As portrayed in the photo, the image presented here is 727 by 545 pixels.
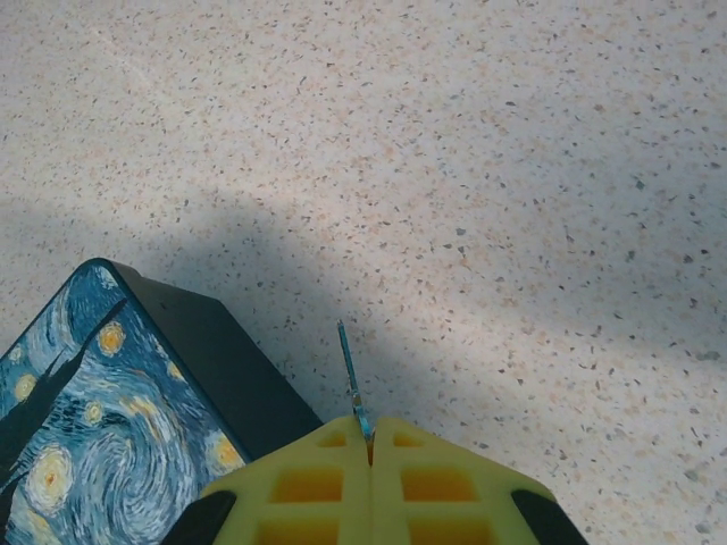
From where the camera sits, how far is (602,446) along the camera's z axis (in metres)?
0.17

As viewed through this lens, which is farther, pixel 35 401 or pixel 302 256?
pixel 302 256

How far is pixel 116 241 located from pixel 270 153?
120 millimetres

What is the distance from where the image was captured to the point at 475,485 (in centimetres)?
6.5

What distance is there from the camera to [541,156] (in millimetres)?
208

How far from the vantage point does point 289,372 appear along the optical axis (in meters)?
0.22

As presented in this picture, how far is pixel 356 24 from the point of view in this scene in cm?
26.4

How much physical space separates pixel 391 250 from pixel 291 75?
135 mm

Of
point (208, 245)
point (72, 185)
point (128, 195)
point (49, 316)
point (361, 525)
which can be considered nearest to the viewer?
point (361, 525)

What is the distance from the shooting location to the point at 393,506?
0.06 m

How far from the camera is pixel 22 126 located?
1.166 feet

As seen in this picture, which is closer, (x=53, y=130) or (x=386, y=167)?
(x=386, y=167)

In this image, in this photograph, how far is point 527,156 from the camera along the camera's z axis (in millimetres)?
210

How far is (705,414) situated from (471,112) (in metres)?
0.17

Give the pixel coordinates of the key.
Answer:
(350,376)

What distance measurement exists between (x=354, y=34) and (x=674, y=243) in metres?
0.20

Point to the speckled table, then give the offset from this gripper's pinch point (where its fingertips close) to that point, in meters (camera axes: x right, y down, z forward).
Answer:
(511,170), offset (0.068, -0.085, 0.118)

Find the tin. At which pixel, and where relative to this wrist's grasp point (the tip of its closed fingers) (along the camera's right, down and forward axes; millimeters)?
[102, 409], offset (-98, 14, 69)

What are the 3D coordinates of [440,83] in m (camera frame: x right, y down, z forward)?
(0.040, -0.103, 0.235)

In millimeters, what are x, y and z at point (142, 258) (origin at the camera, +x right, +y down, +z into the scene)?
(-139, -12, 276)
